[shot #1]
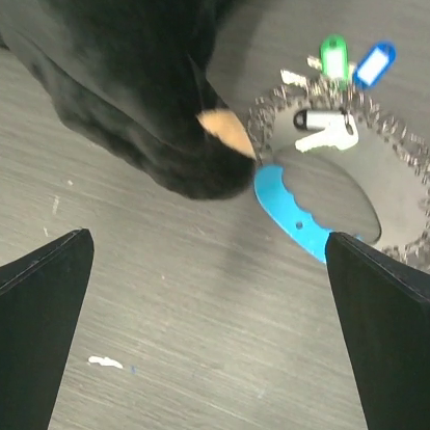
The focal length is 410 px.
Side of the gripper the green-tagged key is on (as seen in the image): right
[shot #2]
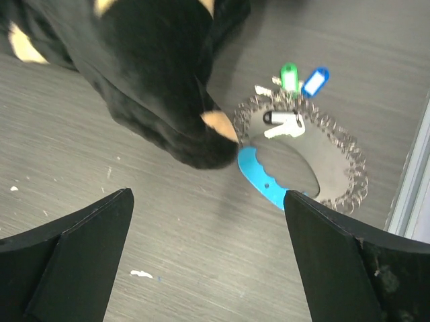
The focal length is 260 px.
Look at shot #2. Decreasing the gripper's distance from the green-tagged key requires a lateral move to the right.
